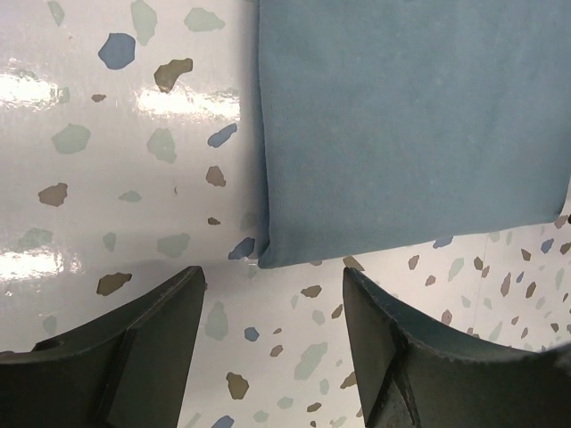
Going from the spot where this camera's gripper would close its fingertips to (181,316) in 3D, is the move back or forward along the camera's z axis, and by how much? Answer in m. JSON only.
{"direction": "back", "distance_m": 0.031}

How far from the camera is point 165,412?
0.334ft

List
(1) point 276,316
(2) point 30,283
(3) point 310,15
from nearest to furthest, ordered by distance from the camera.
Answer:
(2) point 30,283
(3) point 310,15
(1) point 276,316

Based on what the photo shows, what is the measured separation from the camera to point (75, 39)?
13.4cm

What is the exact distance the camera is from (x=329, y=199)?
187 millimetres

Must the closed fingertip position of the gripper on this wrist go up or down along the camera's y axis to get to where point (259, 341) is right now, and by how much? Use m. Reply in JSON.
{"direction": "down", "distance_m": 0.045}

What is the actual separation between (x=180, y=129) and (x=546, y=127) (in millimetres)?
259

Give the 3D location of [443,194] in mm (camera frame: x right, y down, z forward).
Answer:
(97, -14, 219)

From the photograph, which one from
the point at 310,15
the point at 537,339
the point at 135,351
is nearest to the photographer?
the point at 135,351

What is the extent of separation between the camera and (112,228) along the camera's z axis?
0.151 m

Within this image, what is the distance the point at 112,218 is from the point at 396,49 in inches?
6.64

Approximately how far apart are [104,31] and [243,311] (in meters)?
0.143

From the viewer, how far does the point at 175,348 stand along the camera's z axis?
0.111m

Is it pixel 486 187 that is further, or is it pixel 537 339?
pixel 537 339

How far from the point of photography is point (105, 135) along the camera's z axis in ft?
0.472

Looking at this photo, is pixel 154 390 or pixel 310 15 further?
pixel 310 15

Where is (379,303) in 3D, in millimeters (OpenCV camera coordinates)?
(26, 25, 100)

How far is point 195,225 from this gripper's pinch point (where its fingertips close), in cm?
4.7

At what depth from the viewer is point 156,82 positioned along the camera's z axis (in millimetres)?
149

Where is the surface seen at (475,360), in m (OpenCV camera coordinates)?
(0.024, 0.019, 0.046)

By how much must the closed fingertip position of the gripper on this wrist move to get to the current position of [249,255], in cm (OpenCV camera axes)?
(-1.4, -0.4, 3.4)

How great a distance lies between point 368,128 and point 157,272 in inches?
5.16

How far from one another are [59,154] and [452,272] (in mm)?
252

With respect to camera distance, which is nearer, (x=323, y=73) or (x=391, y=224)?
(x=323, y=73)

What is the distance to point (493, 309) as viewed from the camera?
28.8 centimetres

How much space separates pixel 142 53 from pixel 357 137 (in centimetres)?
11.0

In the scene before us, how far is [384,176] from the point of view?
0.198 m
